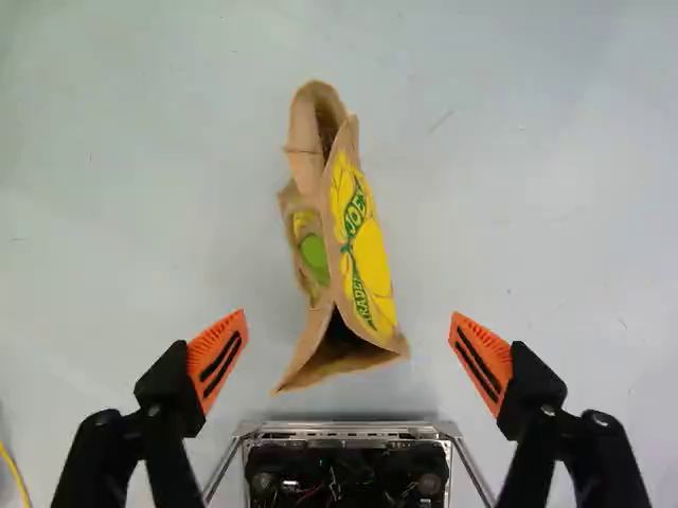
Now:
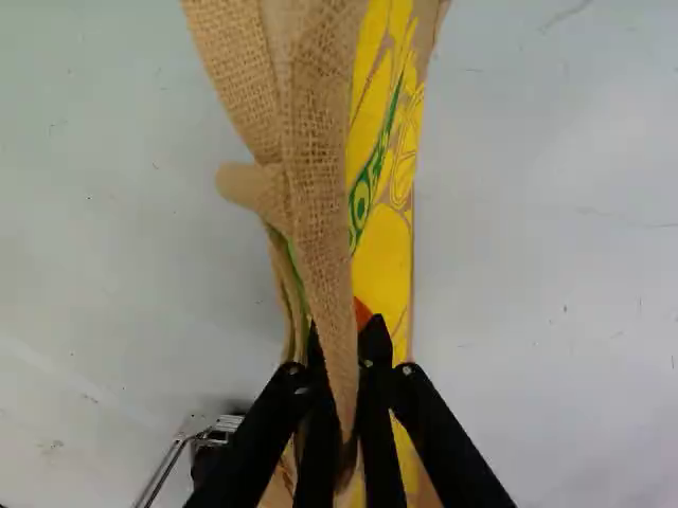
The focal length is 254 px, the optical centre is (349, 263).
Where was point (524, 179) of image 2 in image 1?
[446, 210]
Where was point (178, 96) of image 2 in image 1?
[235, 198]
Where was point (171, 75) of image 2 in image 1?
[231, 188]
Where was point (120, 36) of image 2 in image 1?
[202, 172]
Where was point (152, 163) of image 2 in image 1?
[219, 237]
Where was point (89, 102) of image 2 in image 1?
[183, 207]
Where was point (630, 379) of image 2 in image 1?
[592, 344]
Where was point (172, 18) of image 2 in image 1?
[232, 160]
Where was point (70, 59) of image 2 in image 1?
[172, 186]
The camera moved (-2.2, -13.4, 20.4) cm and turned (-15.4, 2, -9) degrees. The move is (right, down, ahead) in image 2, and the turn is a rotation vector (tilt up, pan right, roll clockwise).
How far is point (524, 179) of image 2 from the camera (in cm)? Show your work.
Same point in image 1: (446, 210)
Lens distortion: small
With the camera's turn undone = (446, 210) rotated by (15.4, -2, 9) degrees = (457, 151)
Parallax in x = 457 - 524 = -67 px
Pixels from centre = 457 - 349 = 108 px
Depth = (focal length * move right - pixels from centre * move ahead) / parallax = (254 * (-2.2) - 108 * 20.4) / (-67) = (-558.8 - 2203.2) / (-67) = -2762 / (-67) = 41.2 cm
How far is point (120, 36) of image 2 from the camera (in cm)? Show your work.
Same point in image 1: (202, 172)
Lens distortion: too large to triangulate
Depth by eye: about 33.2 cm
